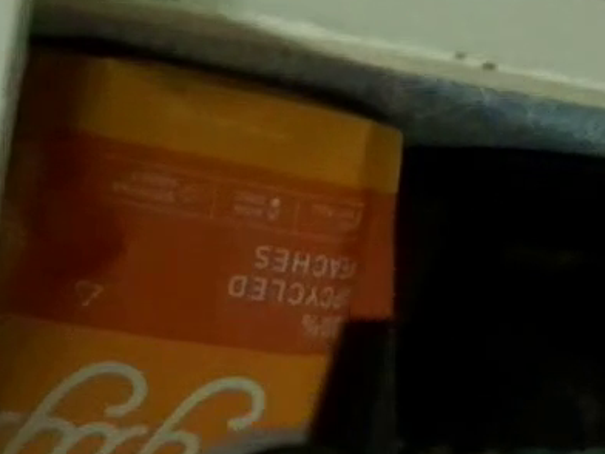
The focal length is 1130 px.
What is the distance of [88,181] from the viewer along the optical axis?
0.873 ft

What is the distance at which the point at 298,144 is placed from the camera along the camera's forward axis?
0.28 metres

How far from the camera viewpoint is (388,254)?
0.31m

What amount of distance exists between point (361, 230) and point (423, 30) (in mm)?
68

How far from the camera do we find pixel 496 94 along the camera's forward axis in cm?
26.7

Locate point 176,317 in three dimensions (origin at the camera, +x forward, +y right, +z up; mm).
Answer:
(272, -28, -21)

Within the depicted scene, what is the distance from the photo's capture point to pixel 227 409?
10.96 inches

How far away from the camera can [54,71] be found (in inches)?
10.52

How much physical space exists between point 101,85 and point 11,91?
5.3cm

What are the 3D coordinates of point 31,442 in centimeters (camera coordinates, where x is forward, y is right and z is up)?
(27.0, -6.0, -4.9)

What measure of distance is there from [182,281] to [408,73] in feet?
0.23

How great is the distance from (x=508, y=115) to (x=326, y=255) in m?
0.06

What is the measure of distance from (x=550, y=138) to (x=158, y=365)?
0.12m

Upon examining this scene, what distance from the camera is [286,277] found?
0.917ft

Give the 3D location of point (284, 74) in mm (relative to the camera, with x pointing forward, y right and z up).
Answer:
(279, -4, 37)

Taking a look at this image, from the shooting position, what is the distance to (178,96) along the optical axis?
0.27 metres

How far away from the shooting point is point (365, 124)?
0.29 meters

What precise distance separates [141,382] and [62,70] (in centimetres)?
7.3
